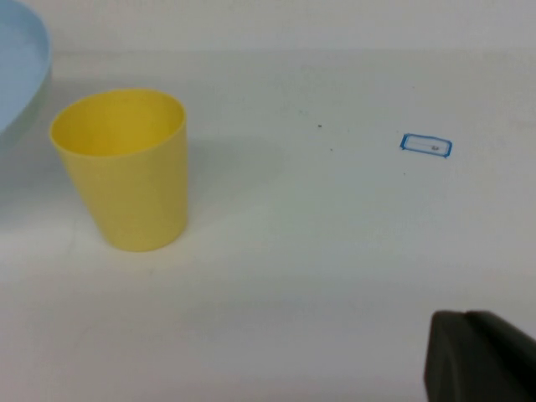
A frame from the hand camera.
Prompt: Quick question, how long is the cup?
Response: 0.102 metres

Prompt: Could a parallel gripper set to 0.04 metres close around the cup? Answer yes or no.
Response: no

